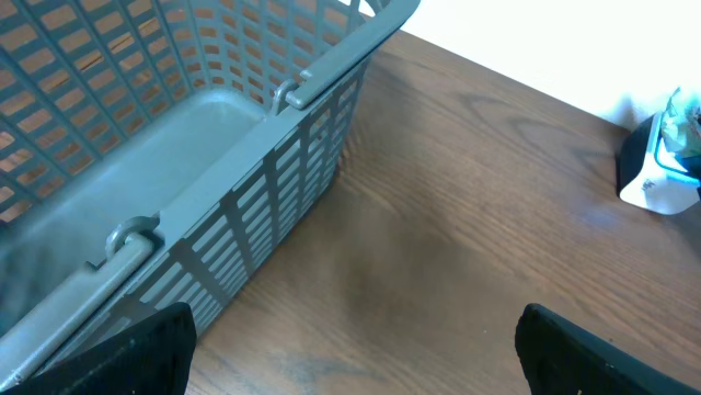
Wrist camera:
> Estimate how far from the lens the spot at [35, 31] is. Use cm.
30.4
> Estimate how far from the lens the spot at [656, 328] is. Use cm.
43.1
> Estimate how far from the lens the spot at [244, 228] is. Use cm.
26.2
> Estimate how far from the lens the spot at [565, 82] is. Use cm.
58.5
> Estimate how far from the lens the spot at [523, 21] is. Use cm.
54.7
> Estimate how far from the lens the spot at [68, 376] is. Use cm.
5.8
